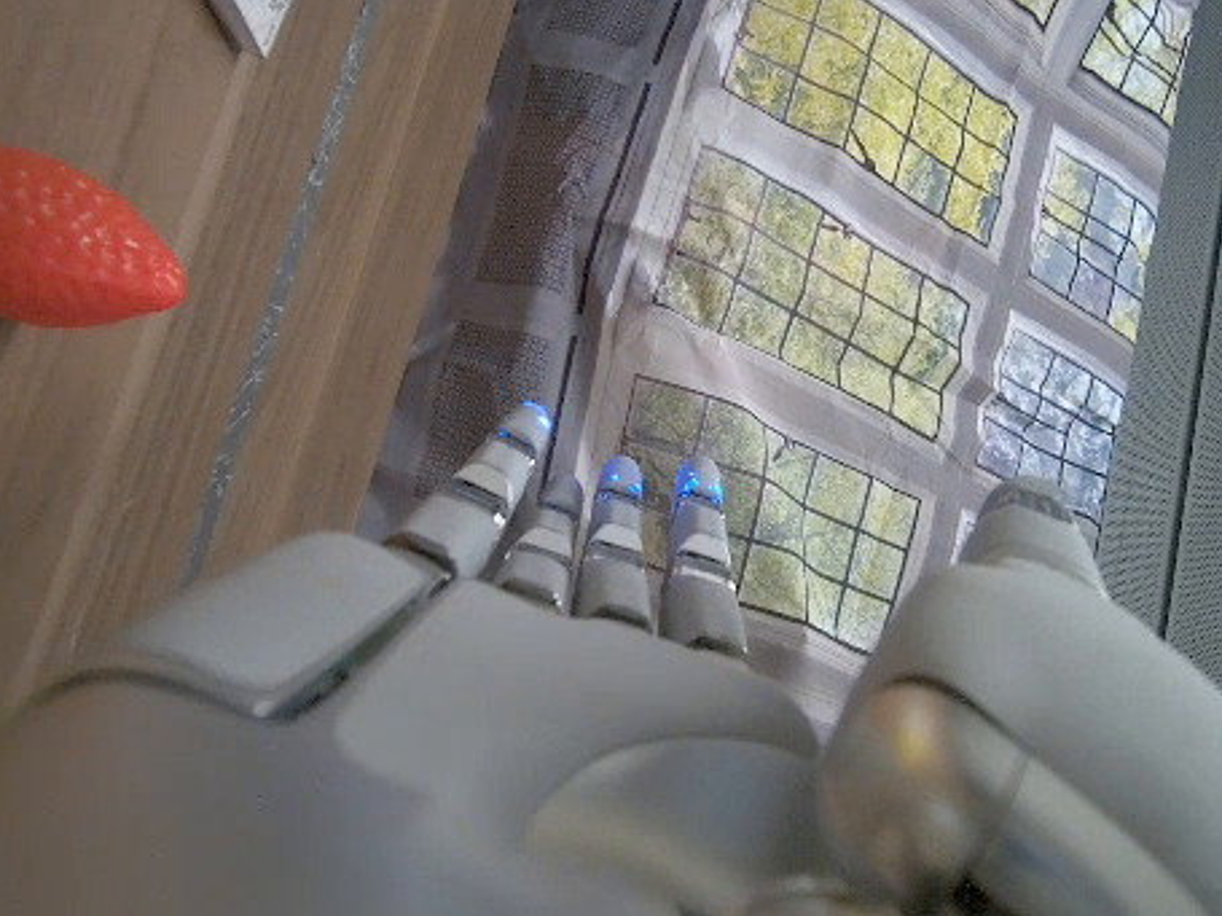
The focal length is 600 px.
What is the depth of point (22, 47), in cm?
15.8
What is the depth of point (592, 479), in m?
0.58
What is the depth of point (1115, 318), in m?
0.75
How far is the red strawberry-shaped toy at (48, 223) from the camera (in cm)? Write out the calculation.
Real span ≈ 4.1 cm
Edges: (2, 318), (76, 169)
Span in the image = √((76 - 2)² + (318 - 169)²) = 166 px
Distance from the camera = focal length × real span / span in the image = 600 × 4.1 / 166 = 14.8 cm
